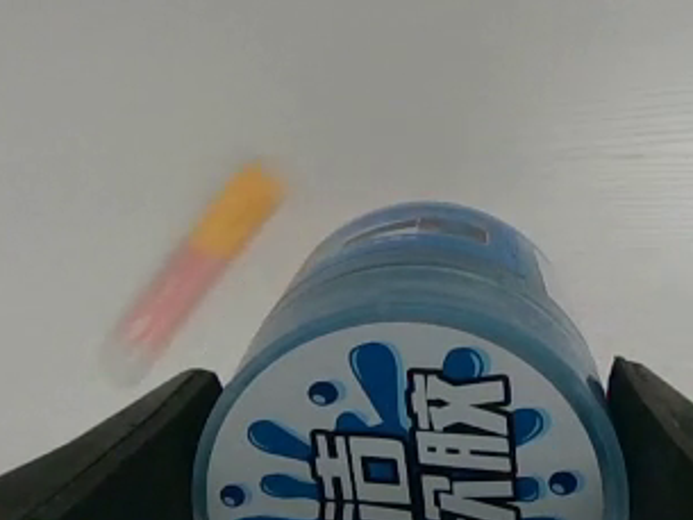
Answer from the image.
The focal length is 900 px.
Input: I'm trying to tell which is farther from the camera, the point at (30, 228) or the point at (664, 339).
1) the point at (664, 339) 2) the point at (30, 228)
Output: 2)
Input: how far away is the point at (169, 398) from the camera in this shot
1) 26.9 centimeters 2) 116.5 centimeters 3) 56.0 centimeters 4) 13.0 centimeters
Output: 4)
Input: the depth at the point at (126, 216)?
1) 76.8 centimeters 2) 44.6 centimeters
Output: 2)
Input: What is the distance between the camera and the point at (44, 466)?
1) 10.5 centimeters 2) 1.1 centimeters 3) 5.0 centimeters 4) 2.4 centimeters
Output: 1)
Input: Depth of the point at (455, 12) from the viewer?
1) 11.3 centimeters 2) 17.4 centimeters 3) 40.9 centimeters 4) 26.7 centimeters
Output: 3)
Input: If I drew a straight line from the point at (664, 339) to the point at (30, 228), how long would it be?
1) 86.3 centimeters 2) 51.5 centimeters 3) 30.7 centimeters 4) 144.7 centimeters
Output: 3)
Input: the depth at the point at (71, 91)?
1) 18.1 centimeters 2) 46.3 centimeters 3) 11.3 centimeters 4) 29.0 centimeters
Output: 2)
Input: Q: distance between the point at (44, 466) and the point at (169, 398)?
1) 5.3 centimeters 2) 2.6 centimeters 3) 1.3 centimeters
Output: 2)
